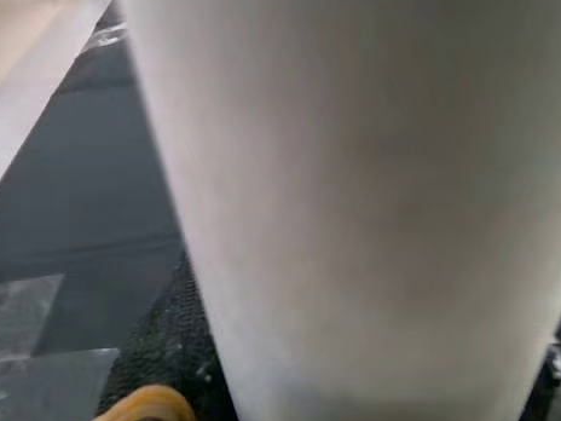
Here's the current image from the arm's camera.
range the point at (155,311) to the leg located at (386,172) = 0.040 m
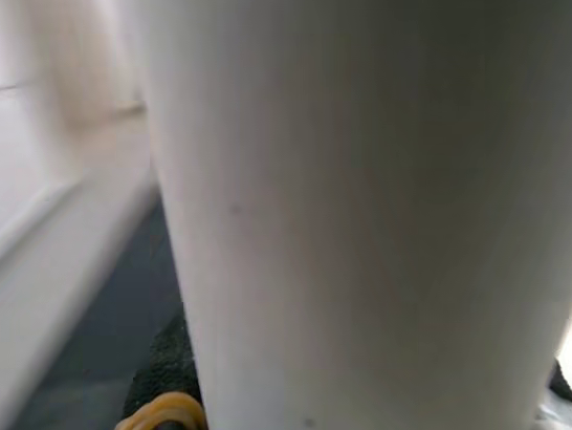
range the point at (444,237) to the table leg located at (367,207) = 0.009 m
